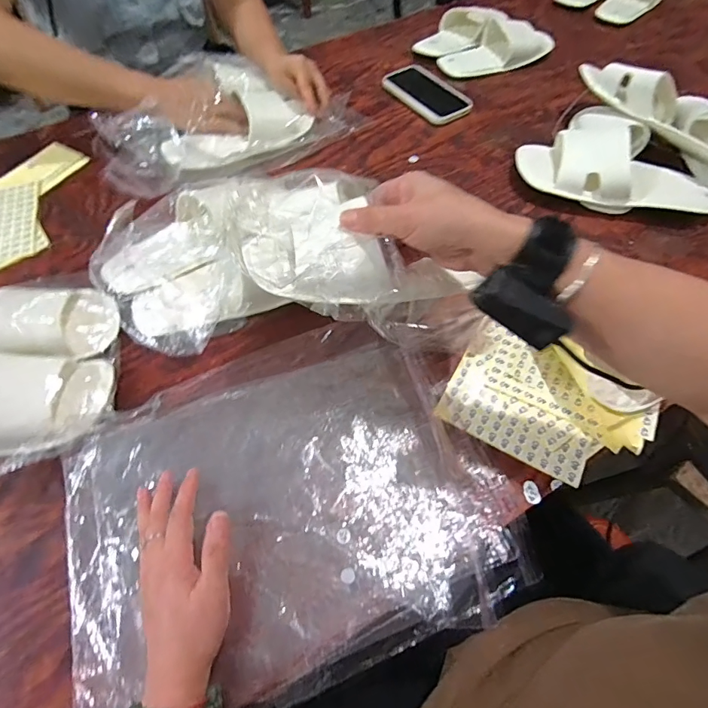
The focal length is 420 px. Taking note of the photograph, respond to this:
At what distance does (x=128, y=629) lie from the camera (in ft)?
1.170

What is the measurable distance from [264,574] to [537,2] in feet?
4.263

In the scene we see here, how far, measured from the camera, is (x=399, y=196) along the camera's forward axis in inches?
13.65

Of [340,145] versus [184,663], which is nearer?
[184,663]

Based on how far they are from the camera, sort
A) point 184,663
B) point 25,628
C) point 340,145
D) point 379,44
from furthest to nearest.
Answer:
1. point 379,44
2. point 340,145
3. point 25,628
4. point 184,663

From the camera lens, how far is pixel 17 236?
60.5 centimetres

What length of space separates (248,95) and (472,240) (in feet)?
1.730

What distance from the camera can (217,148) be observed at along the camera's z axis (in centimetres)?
64.3

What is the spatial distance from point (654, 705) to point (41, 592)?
1.506 ft

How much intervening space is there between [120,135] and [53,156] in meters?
0.146

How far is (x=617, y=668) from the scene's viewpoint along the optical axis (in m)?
0.230

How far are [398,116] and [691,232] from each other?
1.598 feet

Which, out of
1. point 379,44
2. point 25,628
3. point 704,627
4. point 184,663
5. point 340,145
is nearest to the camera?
point 704,627

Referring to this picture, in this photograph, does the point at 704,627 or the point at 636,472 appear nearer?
the point at 704,627

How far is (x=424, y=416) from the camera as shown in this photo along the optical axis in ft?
1.474

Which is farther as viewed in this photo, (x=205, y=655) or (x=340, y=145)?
(x=340, y=145)

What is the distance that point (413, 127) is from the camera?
71.5 centimetres

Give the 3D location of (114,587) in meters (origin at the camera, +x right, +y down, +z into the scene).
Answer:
(-0.212, 0.206, 0.372)

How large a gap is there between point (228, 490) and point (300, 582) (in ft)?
0.365

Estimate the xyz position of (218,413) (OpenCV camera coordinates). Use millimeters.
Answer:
(-144, 63, 449)

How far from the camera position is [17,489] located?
415 mm

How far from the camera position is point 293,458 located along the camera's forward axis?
43.6cm

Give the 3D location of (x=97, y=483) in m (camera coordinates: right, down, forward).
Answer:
(-0.253, 0.128, 0.416)
